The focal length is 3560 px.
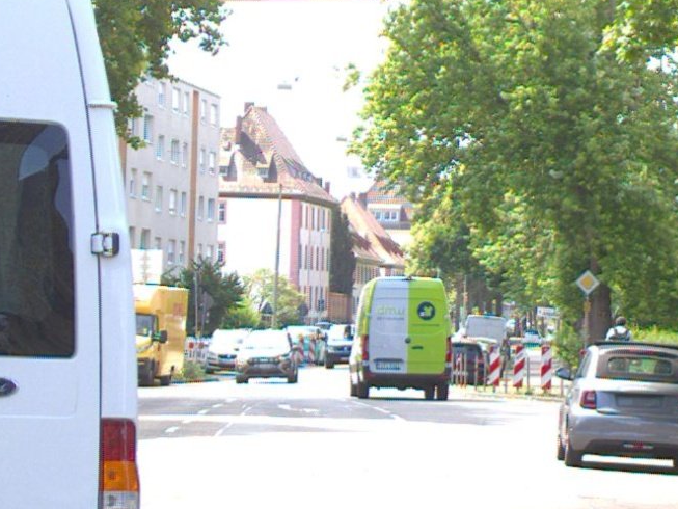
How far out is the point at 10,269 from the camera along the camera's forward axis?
1170 cm

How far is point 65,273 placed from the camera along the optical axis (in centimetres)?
988

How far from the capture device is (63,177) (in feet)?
33.5

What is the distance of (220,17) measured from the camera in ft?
240

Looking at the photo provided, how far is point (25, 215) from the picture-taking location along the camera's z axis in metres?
9.64

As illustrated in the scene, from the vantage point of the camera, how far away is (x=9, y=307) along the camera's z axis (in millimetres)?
11858

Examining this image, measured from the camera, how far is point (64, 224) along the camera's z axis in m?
9.97

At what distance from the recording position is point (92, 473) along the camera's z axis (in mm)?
9302
